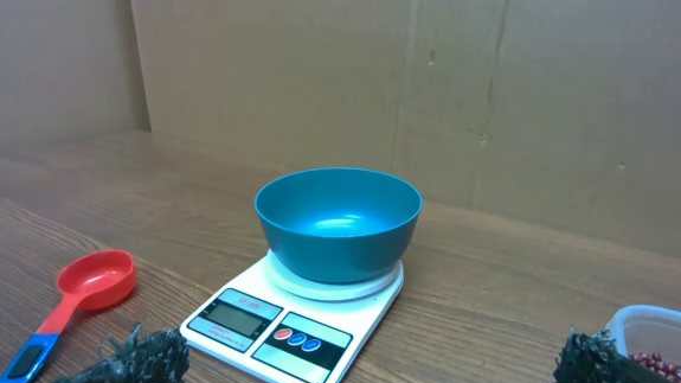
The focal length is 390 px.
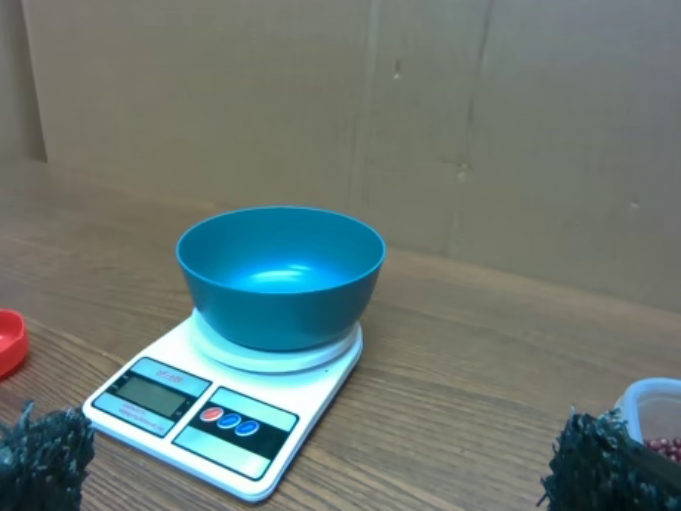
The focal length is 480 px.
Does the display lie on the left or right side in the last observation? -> left
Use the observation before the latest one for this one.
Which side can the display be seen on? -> left
